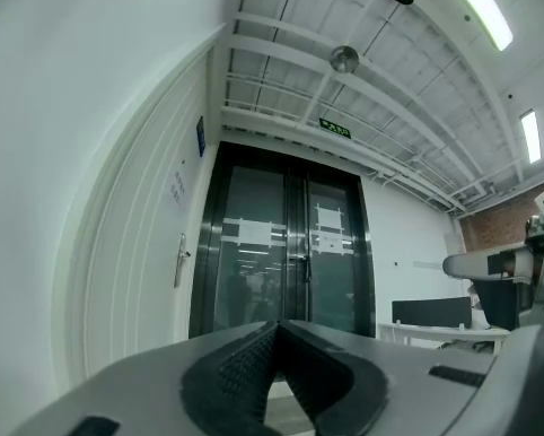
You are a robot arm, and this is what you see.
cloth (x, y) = can't see any cloth
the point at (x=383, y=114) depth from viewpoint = 151 cm
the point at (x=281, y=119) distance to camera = 155 cm
